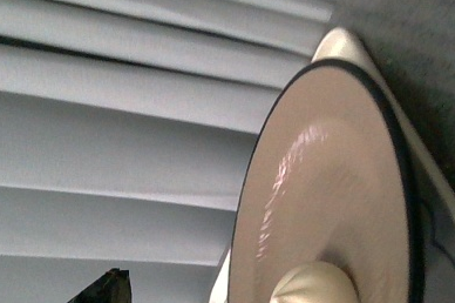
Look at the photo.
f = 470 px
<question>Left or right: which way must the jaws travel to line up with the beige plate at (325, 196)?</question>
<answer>right</answer>
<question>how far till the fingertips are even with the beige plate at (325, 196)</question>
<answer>0.160 metres</answer>
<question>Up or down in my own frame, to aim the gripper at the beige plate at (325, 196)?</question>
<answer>down</answer>
